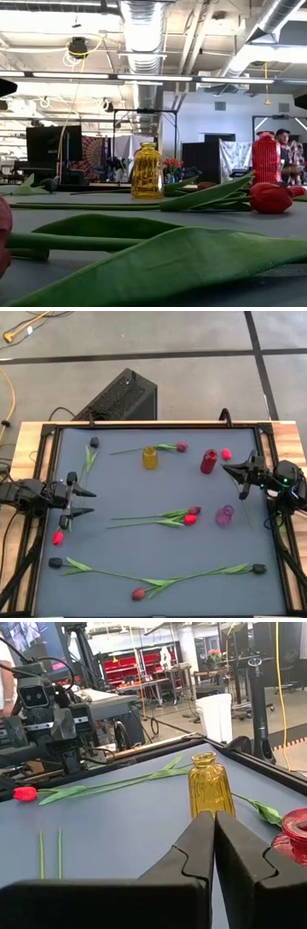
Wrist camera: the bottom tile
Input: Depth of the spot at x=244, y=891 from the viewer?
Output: ~63 mm
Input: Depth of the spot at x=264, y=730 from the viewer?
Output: ~2753 mm
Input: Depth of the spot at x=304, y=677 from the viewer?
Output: ~5226 mm
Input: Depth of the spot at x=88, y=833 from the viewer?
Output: ~481 mm
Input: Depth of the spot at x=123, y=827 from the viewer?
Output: ~476 mm
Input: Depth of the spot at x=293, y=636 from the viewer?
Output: ~4931 mm
